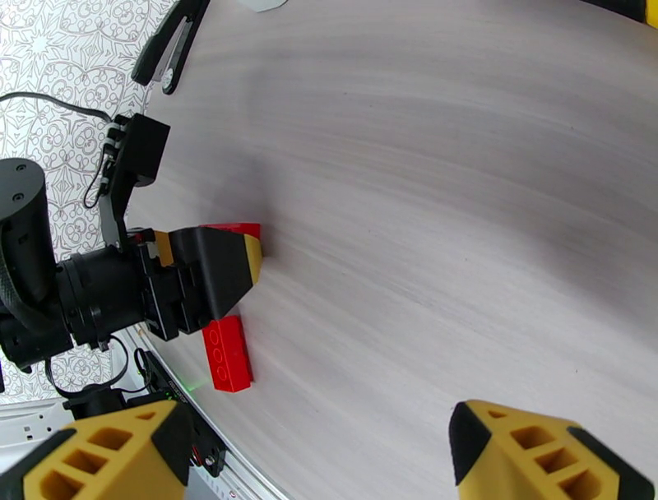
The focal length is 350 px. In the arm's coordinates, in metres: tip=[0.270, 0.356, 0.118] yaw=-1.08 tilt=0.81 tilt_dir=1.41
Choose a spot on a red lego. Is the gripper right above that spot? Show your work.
Red lego: pixel (222, 335)
Going straight down, the gripper lands at: (458, 341)
Gap right in the picture ≈ -0.181 m
Gap up in the picture ≈ -0.021 m
Picture right, in the arm's axes = (cos(yaw), sin(yaw)) = (cos(-1.08), sin(-1.08)) = (0.471, -0.882)
Picture up, in the arm's axes = (-sin(yaw), cos(yaw)) = (0.882, 0.471)
Move = gap right × picture right + gap up × picture up = -0.181 × (0.471, -0.882) + (-0.021) × (0.882, 0.471) = (-0.104, 0.150) m
Goal = tip + move = (0.270, 0.356) + (-0.104, 0.150) = (0.166, 0.506) m
Length of the move = √((-0.104)² + 0.150²) = 0.183 m
Lined up (within 0.02 m)? 0.183 ≥ 0.02, so no
